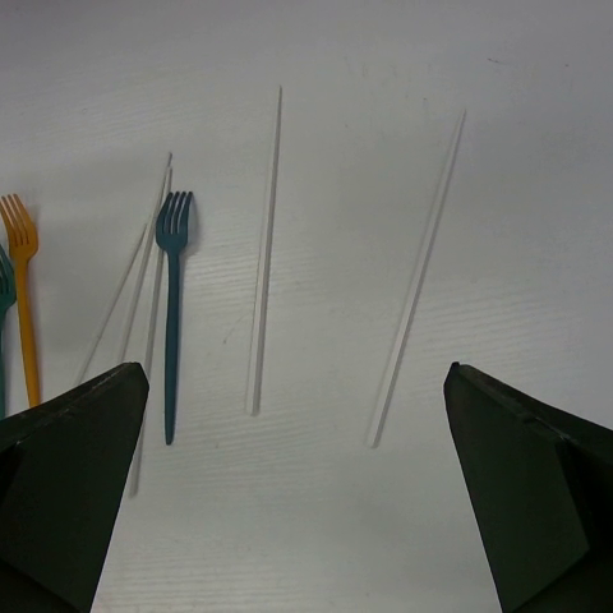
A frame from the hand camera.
Prompt: If the camera photo were rotated 180 degrees, which side of the blue fork @ 173,220 would the teal fork @ 5,275 appear on: right or left?
(a) right
(b) left
Response: (a)

Prompt: After rotating this photo by 180 degrees, is the blue fork @ 173,220 to the right or left of the orange fork @ 22,233?
(a) left
(b) right
Response: (a)

